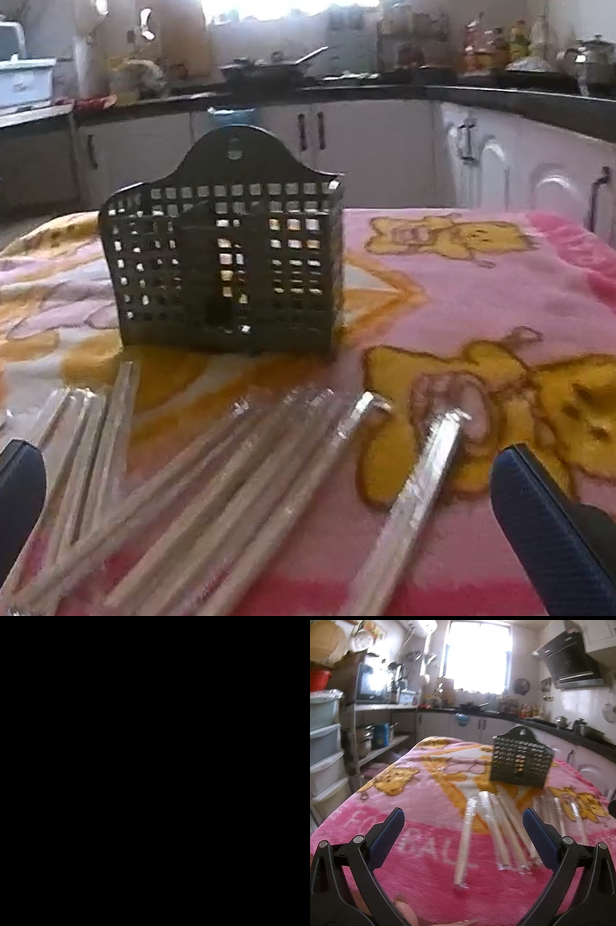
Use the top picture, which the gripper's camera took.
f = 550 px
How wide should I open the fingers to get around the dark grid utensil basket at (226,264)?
About 18.2 centimetres

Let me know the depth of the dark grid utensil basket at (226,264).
About 39.5 centimetres

